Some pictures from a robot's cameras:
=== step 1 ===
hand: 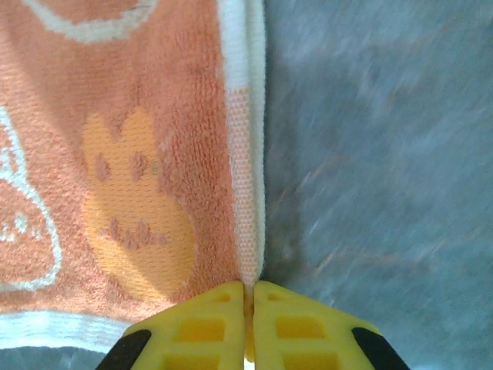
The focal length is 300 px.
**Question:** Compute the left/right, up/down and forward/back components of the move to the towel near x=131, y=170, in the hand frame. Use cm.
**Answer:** 3.6 left, 3.7 up, 1.3 forward

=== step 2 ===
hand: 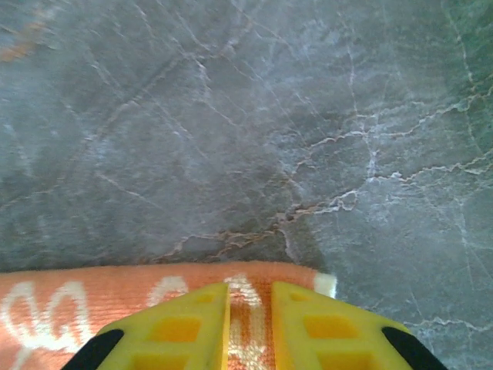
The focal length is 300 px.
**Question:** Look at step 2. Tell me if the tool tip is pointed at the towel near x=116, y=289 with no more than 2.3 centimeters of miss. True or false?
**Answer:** False.

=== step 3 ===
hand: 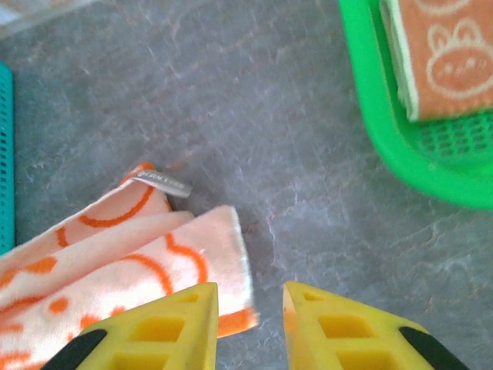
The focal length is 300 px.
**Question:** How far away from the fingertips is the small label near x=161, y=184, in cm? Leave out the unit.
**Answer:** 23.4

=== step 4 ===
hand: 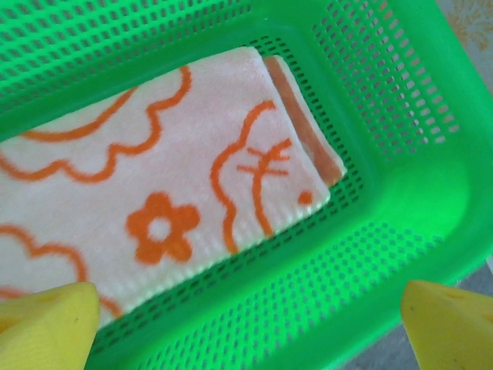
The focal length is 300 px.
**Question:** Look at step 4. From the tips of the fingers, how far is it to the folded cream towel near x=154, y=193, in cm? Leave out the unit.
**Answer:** 13.1

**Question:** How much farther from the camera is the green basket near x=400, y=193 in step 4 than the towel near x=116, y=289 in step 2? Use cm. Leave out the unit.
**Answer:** 12.7

